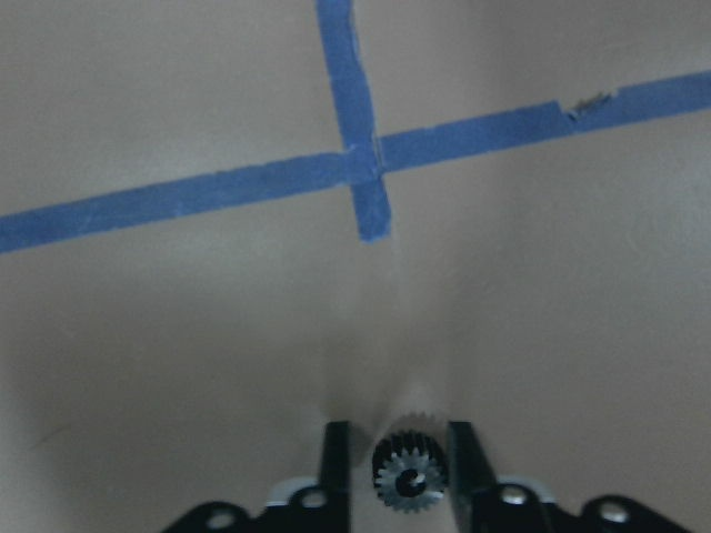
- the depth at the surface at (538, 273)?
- ~5.9 in
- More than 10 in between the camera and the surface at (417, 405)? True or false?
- false
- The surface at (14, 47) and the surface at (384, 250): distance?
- ~4.4 in
